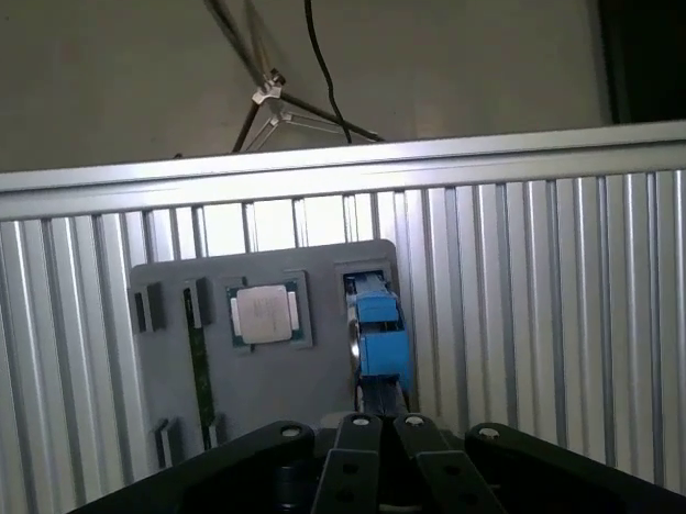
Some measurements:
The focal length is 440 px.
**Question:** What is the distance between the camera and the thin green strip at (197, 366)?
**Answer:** roughly 319 mm

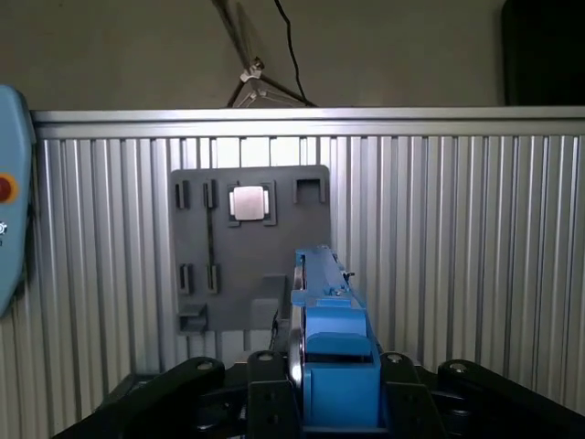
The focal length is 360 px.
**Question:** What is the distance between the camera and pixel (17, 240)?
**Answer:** roughly 448 mm

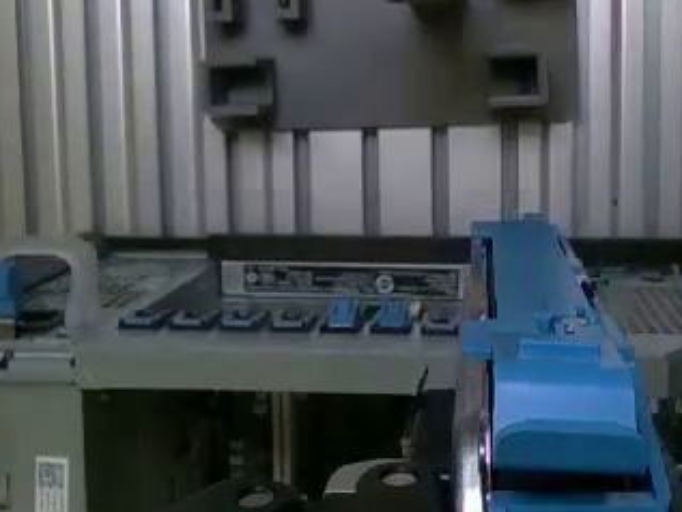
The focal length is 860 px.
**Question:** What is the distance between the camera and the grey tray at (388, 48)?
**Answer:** roughly 460 mm

